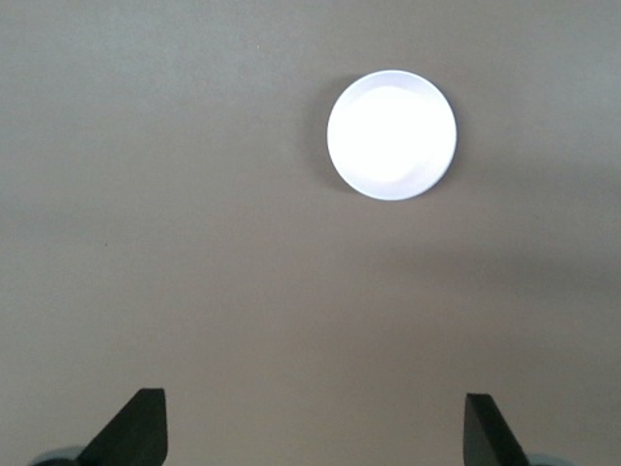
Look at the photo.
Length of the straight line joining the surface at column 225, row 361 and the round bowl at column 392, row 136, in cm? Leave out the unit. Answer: 31.3
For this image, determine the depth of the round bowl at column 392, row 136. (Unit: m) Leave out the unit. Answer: 0.504
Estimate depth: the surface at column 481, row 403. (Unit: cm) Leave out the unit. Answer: 13.7
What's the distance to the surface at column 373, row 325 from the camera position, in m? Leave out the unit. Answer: 0.559
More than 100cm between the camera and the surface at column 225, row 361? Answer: no
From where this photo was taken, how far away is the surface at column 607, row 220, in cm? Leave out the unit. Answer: 50.7
